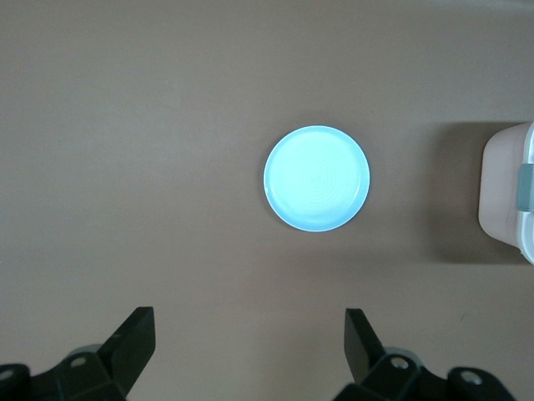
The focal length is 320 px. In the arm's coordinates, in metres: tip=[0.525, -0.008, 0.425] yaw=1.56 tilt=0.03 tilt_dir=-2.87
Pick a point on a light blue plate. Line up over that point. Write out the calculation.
Light blue plate: at (315, 175)
Where the gripper would land: (266, 223)
Gap right in the picture ≈ 0.091 m
Gap up in the picture ≈ 0.085 m
Picture right, in the arm's axes = (cos(yaw), sin(yaw)) = (cos(1.56), sin(1.56)) = (0.011, 1.000)
Picture up, in the arm's axes = (-sin(yaw), cos(yaw)) = (-1.000, 0.011)
Move = gap right × picture right + gap up × picture up = 0.091 × (0.011, 1.000) + 0.085 × (-1.000, 0.011) = (-0.084, 0.092) m
Goal = tip + move = (0.525, -0.008) + (-0.084, 0.092) = (0.441, 0.084) m
Distance to move = √((-0.084)² + 0.092²) = 0.125 m
Lined up before moving (within 0.02 m)? 0.125 ≥ 0.02, so no
